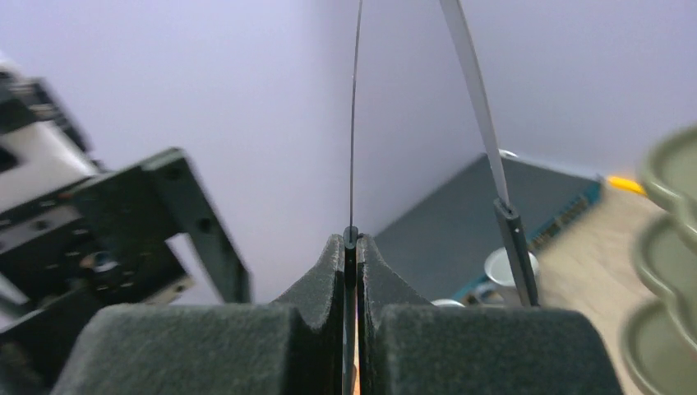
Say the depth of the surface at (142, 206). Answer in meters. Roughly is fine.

I'd say 0.20 meters.

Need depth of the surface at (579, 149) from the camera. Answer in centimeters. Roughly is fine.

The depth is 71 centimeters.

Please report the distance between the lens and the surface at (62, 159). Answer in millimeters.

I'd say 184 millimeters.

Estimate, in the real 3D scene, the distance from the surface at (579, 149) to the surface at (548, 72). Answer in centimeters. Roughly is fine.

The distance is about 17 centimeters.

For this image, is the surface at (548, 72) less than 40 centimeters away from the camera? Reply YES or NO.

NO.

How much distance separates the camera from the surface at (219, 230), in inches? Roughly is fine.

I'd say 8 inches.

